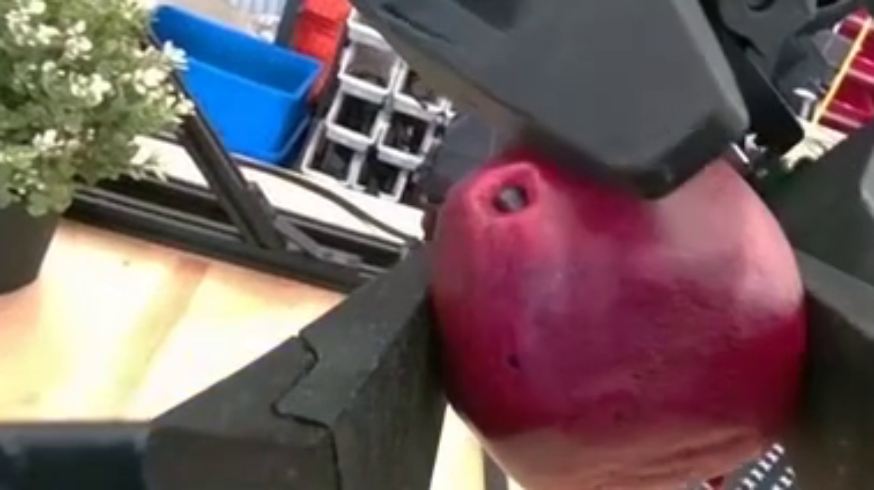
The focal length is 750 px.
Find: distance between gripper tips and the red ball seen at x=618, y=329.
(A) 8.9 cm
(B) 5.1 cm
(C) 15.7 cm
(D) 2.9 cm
D
